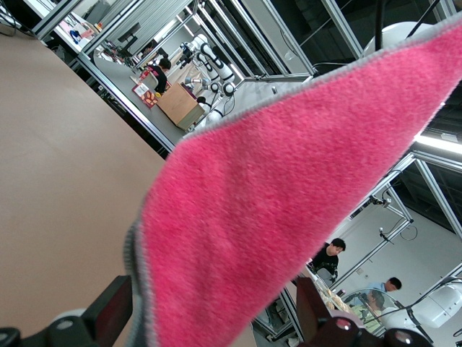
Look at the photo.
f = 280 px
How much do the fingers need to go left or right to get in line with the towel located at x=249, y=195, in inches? right by 0.7 inches
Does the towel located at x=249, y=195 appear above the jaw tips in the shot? yes
